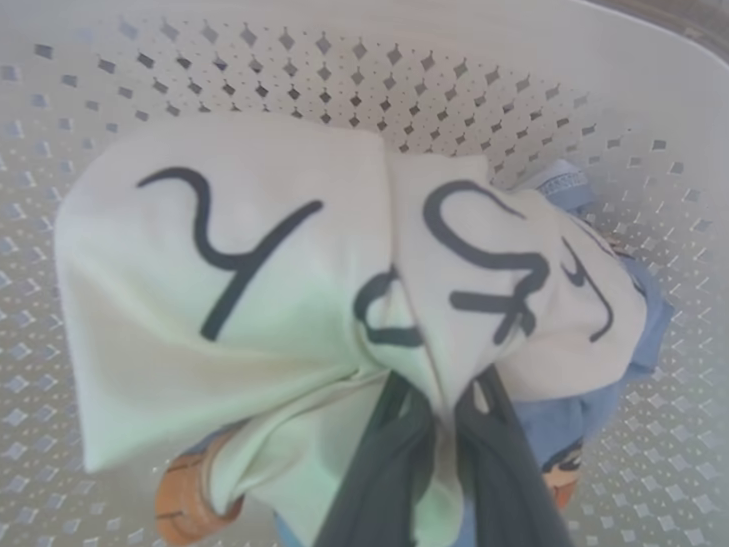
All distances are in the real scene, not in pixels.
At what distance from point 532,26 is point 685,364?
0.435 feet

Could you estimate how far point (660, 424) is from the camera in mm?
168

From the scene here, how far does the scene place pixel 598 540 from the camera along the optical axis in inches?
6.85

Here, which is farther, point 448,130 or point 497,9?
point 448,130

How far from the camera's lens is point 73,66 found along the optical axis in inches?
7.81

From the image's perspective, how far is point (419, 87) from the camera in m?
0.202

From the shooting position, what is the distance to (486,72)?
0.186 metres

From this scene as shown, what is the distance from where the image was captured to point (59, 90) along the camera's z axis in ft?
0.677

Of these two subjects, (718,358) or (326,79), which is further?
(326,79)

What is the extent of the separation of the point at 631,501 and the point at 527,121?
157mm

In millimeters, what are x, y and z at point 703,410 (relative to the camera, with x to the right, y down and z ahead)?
(115, 47, 151)

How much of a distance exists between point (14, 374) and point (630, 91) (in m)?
0.268

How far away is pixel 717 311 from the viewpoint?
0.495ft

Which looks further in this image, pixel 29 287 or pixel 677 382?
pixel 29 287

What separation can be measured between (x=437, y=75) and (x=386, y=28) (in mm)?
29

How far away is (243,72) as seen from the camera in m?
0.205

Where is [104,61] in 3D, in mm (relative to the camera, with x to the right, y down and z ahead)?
(-97, -80, 199)

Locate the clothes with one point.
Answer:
(266, 246)
